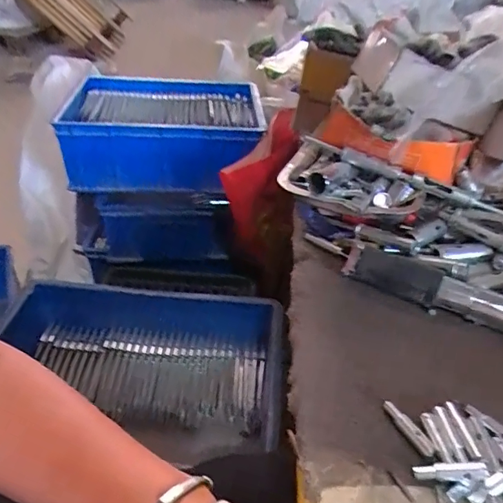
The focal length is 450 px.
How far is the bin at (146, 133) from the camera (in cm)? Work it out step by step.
Edges: (52, 124), (266, 124)
Actual span: about 48.3 cm
Span in pixels = 266 - 52 = 214 px
Depth = focal length * actual span / span in pixels = 450 * 48.3 / 214 = 101.6 cm
